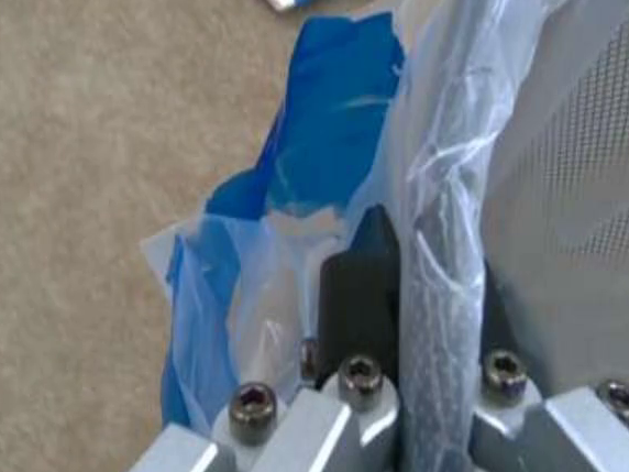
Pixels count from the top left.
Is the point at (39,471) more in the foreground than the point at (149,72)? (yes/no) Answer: Yes.
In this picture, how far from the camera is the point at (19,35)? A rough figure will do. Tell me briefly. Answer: That's 440 mm.
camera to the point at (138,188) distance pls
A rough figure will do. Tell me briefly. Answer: Approximately 431 mm.
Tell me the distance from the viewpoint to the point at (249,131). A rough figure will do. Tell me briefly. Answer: About 472 mm.
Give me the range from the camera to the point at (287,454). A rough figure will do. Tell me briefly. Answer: Somewhere near 80 mm.
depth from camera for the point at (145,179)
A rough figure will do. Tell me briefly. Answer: 435 mm or so.
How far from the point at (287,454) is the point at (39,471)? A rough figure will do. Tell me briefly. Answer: Roughly 344 mm.
